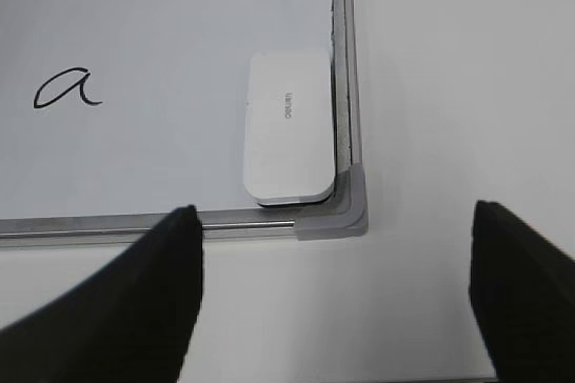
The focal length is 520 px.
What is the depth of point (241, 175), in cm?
36.8
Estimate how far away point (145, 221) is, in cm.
34.9
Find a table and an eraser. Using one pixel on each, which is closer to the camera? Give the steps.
Table: at (506, 56), depth ≈ 42.4 cm
Eraser: at (286, 123), depth ≈ 35.8 cm
Compare the depths: 35.8 < 42.4
Closer to the camera: eraser
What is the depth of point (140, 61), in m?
0.437
